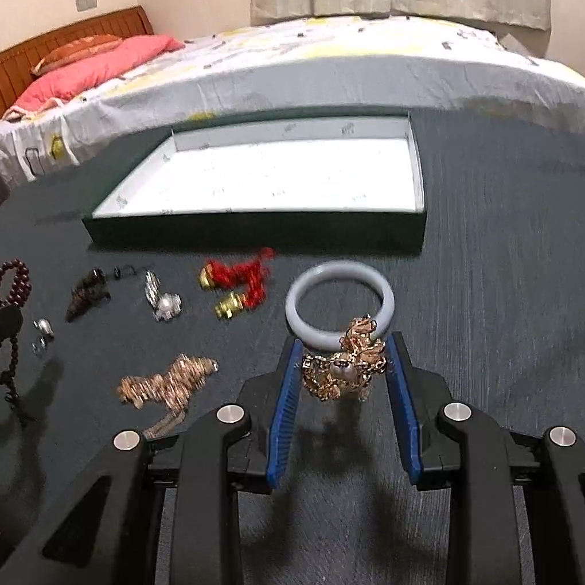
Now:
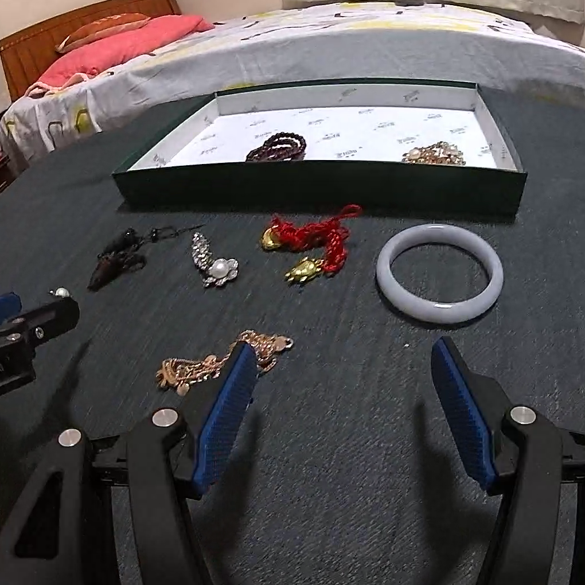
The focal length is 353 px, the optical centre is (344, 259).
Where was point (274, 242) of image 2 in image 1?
[209, 282]
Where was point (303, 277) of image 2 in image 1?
[228, 312]
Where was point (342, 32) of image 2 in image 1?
[294, 61]
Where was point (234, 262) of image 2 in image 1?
[177, 299]
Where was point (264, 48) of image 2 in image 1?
[223, 78]
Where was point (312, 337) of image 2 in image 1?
[233, 361]
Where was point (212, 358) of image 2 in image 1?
[158, 377]
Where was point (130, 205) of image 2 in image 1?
[97, 245]
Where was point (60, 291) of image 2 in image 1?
[41, 322]
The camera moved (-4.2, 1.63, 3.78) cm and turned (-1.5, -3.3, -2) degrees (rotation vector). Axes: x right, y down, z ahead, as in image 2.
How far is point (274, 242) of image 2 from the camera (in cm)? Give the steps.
In image 1: (209, 282)
Lens distortion: too large to triangulate
Depth by eye ~ 21.1 cm
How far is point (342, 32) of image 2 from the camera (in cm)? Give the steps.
In image 1: (294, 61)
Lens distortion: too large to triangulate
Depth by eye ~ 52.6 cm
